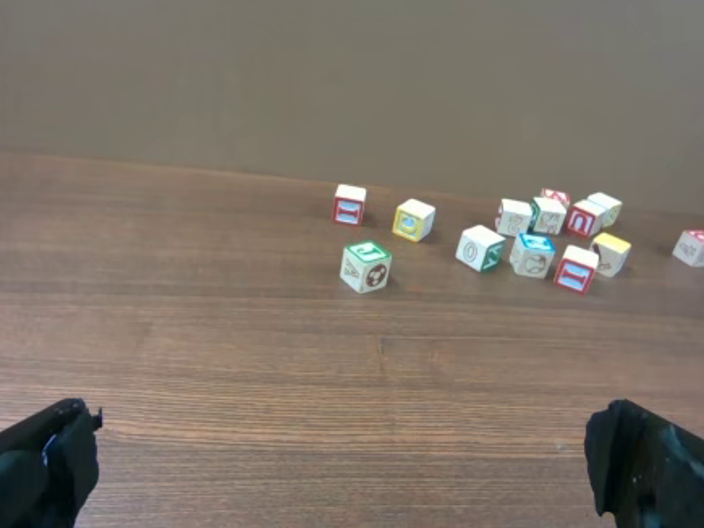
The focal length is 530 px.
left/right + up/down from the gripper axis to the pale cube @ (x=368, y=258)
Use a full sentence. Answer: The in-plane displacement from the gripper axis to the pale cube @ (x=368, y=258) amounts to 13mm to the right and 129mm down.
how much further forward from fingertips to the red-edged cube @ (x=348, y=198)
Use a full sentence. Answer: The gripper's remaining advance to be level with the red-edged cube @ (x=348, y=198) is 420mm.
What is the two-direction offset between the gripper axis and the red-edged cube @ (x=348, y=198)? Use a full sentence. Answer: The sideways and vertical offset from the gripper's axis to the red-edged cube @ (x=348, y=198) is 4mm to the left and 121mm down.
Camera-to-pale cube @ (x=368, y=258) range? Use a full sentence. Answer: The pale cube @ (x=368, y=258) has a depth from the camera of 427mm.
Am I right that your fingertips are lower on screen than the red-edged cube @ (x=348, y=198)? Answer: Yes.
